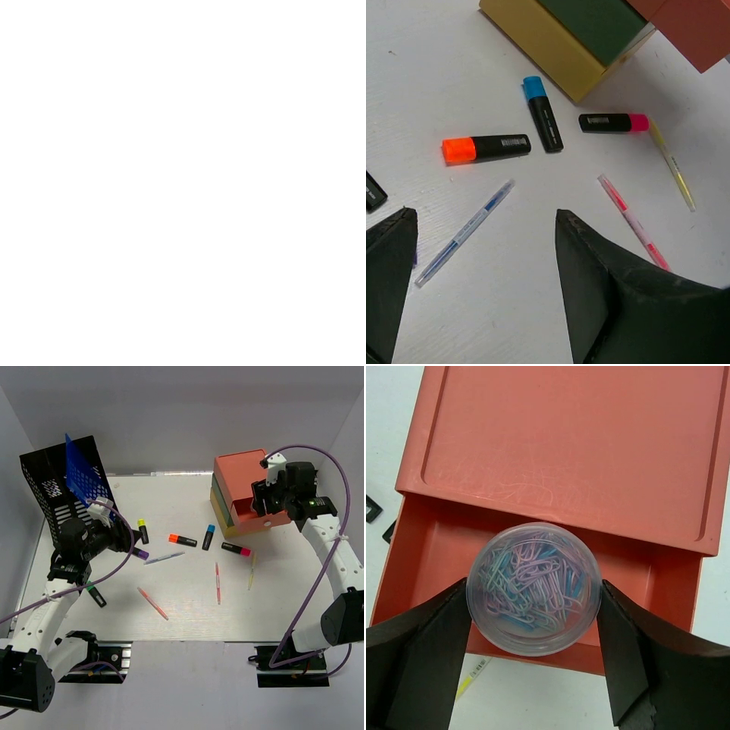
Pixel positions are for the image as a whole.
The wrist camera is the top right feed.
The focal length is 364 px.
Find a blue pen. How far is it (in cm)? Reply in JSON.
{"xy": [466, 231], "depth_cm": 37.0}
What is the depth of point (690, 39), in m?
0.353
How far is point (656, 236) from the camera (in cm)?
45.2
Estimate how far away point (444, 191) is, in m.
0.385
